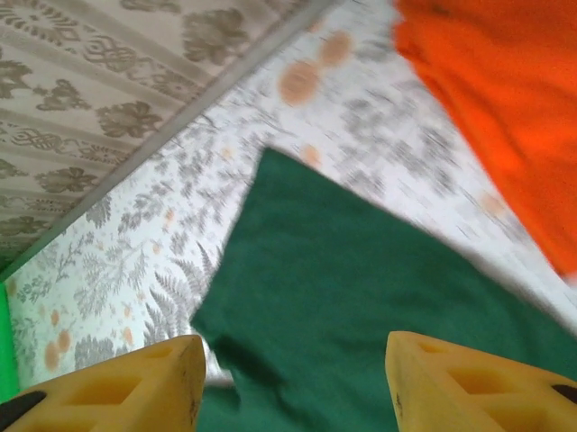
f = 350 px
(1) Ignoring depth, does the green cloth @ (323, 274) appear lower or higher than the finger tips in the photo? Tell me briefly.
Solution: The green cloth @ (323, 274) is higher in the photo.
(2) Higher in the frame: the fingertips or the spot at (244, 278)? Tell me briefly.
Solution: In the frame, the spot at (244, 278) appears higher than the fingertips.
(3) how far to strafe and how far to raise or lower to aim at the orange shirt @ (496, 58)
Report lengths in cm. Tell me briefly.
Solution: You'd go 12.2 cm to the right and 6.9 cm up.
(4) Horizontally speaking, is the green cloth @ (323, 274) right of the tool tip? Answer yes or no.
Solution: Yes.
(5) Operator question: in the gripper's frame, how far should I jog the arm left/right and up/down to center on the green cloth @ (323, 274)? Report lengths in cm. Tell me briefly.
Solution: You'd move 2.5 cm to the right and 8.8 cm down.
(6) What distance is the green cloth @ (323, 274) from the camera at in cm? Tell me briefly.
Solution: Estimated at 27.9 cm.
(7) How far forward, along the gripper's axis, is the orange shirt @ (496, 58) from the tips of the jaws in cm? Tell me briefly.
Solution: 15.6 cm or so.
